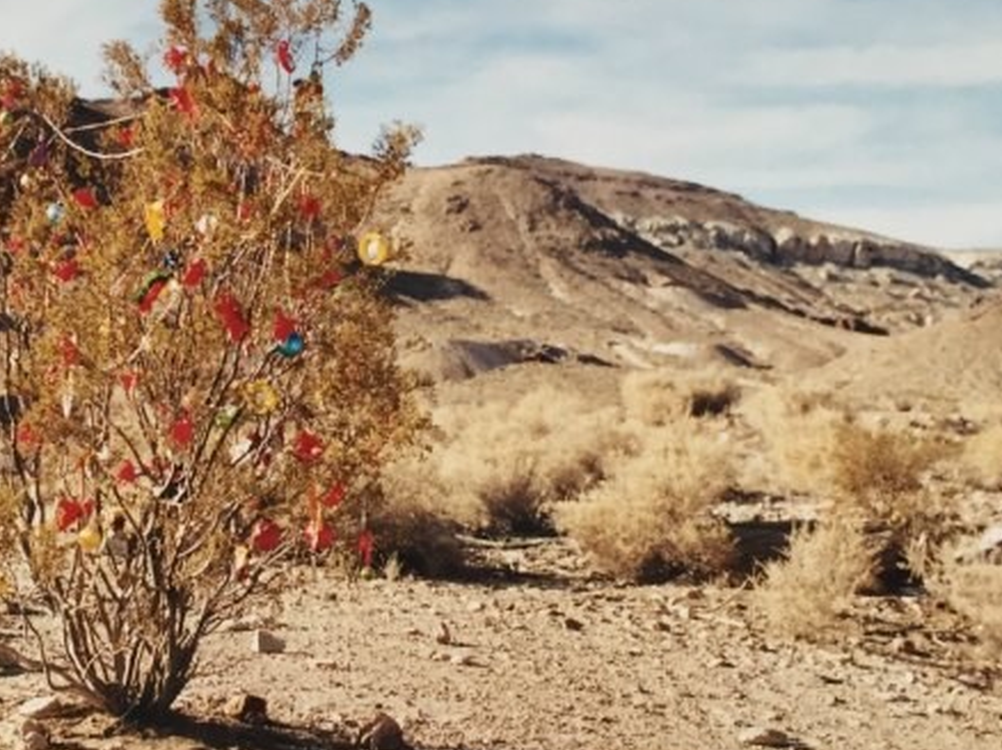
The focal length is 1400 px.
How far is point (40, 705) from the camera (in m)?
7.59
